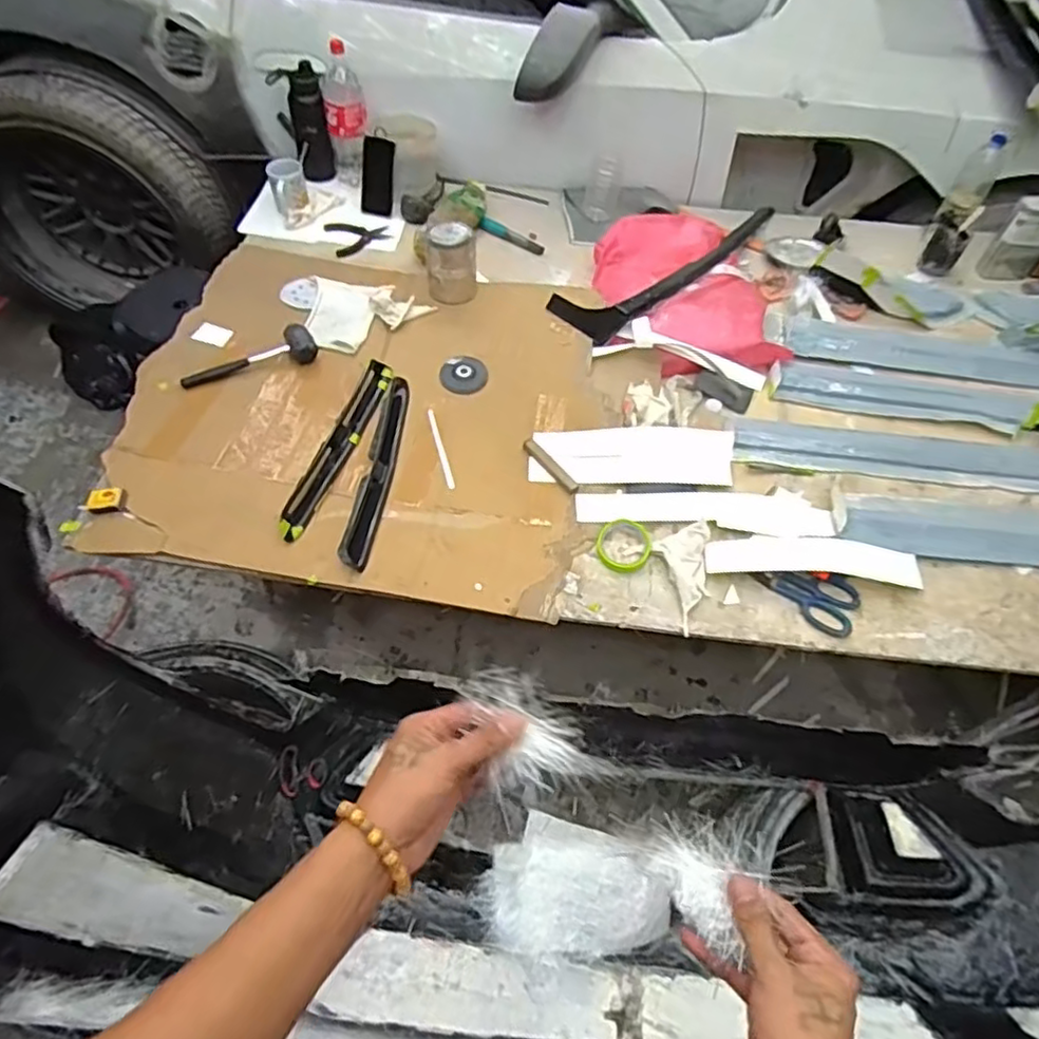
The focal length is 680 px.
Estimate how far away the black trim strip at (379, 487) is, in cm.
118.3
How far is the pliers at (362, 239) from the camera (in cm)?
156.3
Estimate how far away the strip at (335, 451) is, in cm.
119.7
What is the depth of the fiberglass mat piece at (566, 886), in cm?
104.4
